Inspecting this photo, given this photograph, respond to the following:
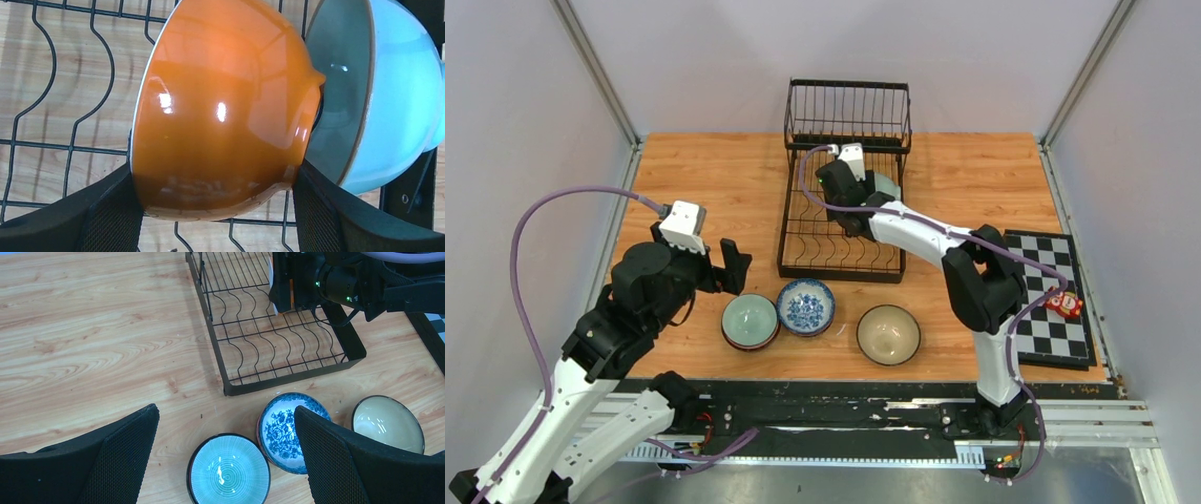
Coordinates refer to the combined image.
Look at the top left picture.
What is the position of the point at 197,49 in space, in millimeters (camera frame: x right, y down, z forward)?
(-8, -26, 111)

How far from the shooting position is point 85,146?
23.3cm

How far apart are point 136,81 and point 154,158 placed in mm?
138

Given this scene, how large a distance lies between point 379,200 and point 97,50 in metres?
0.23

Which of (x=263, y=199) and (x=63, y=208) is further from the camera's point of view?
(x=263, y=199)

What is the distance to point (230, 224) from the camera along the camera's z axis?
0.23m

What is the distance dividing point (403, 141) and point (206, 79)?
3.49 inches

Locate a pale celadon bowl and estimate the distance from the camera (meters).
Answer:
(386,93), 0.125 meters

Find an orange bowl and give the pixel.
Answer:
(219,100)

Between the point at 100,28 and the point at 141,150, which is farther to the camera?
the point at 100,28

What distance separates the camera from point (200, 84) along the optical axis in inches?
4.31

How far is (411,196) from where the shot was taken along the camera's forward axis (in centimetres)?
18.8

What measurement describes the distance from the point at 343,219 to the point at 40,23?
24.1cm

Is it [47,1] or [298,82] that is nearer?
[298,82]

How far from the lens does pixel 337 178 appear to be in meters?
0.14

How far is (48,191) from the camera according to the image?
0.752 feet

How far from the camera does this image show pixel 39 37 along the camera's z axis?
0.23 metres

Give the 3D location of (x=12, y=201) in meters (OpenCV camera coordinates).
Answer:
(-0.142, 0.051, 0.226)

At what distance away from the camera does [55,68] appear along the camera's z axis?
0.710 ft
